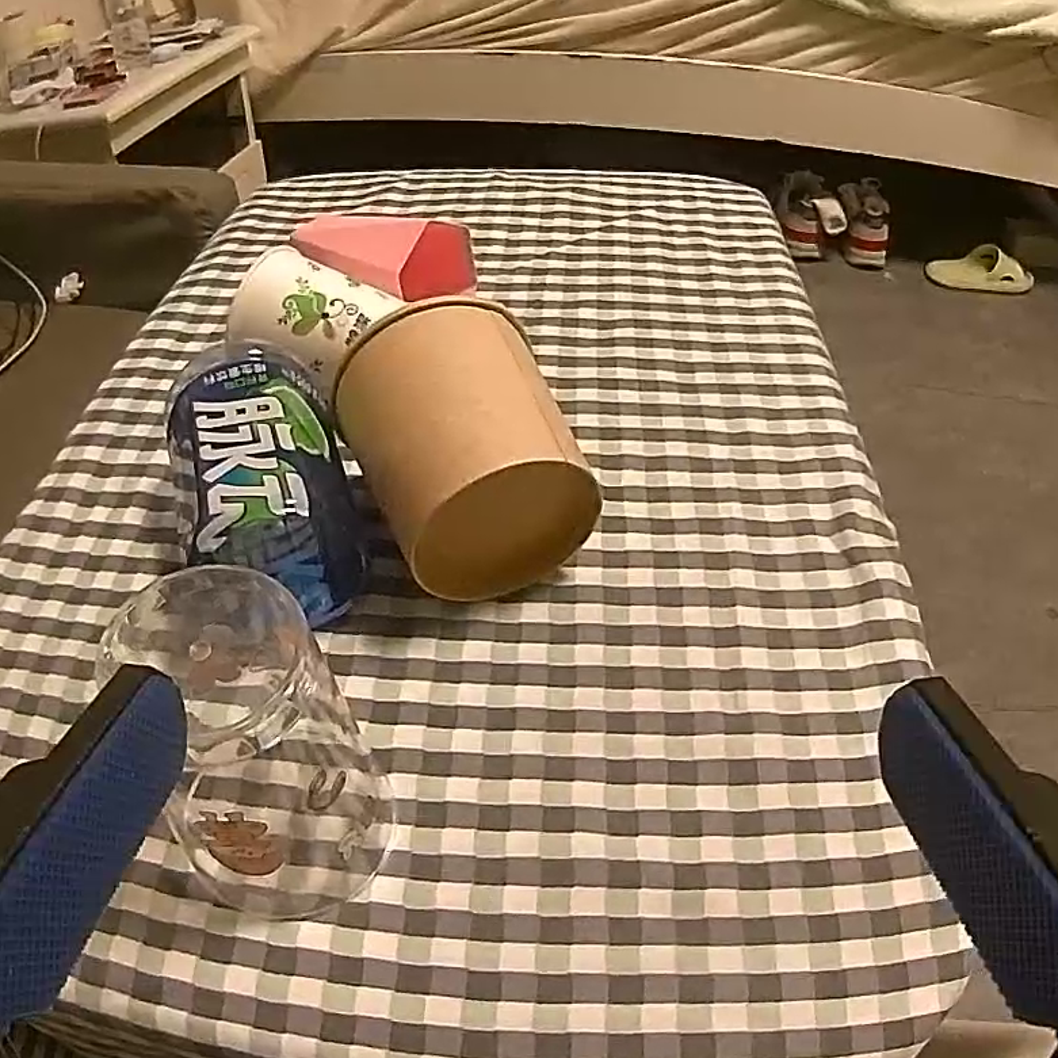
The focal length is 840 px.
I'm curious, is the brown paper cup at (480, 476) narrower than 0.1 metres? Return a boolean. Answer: true
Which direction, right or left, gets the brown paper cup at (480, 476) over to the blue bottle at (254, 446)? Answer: left
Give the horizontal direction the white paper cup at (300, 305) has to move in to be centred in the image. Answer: right
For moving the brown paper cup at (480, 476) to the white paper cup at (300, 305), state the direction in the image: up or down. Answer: up
